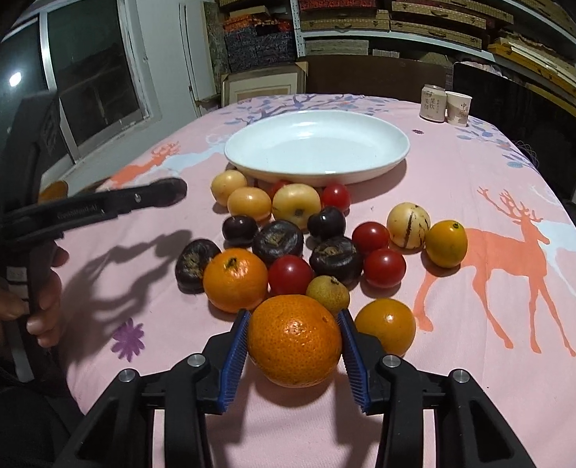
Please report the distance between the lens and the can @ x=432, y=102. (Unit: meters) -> Depth: 0.437 m.
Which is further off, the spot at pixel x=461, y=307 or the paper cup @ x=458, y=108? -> The more distant is the paper cup @ x=458, y=108.
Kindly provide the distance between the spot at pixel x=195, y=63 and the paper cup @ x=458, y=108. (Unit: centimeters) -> My estimate is 162.5 cm.
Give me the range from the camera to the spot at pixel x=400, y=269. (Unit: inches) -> It's roughly 5.9 in from the lens.
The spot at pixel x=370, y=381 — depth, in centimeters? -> Roughly 6.3 cm from the viewpoint.
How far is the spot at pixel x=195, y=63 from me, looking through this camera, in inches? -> Approximately 50.8 in.
